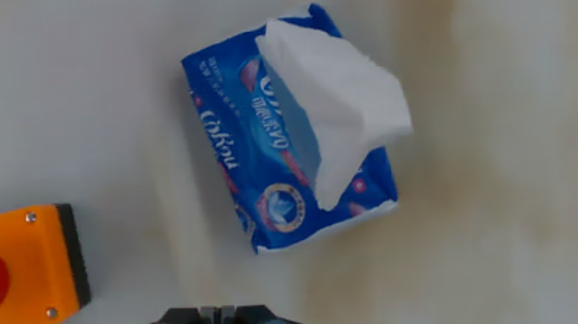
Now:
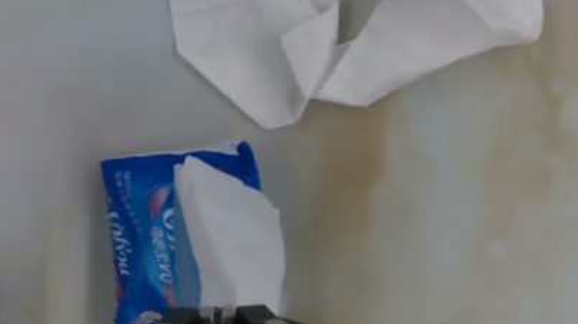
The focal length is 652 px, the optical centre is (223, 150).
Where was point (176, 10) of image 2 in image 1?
out of view
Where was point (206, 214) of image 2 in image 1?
[305, 64]
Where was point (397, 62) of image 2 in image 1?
out of view
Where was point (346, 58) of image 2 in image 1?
out of view
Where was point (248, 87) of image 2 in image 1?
out of view
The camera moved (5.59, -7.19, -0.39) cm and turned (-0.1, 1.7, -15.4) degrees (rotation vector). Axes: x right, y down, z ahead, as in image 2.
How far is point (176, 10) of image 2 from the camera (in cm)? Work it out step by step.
Same point in image 1: out of view, so can't triangulate
Estimated depth ≈ 45.6 cm
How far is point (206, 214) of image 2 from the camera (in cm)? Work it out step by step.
Same point in image 1: (305, 64)
Lens distortion: small
Without the rotation = (305, 64) rotated by (0.1, -1.7, 15.4) degrees = (306, 85)
Disparity in y = 85 − 214 = -129 px
Pixels from centre = 85 − 150 = -65 px
Depth = (focal length × move down − pixels from centre × move ahead) ÷ disparity = (652 × (-7.19) − (-65) × (-0.39)) ÷ (-129) = (-4687.88 − 25.35) ÷ (-129) = -4713.23 ÷ (-129) = 36.5 cm
